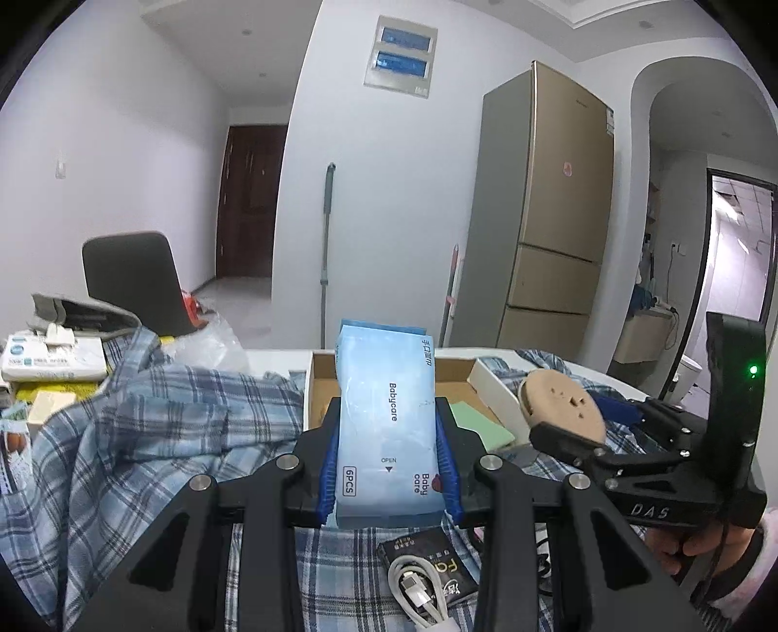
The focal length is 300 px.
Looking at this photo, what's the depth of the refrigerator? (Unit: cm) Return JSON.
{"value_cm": 91.7}
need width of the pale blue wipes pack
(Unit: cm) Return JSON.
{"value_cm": 3.5}
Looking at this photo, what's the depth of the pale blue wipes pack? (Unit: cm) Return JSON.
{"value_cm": 9.4}
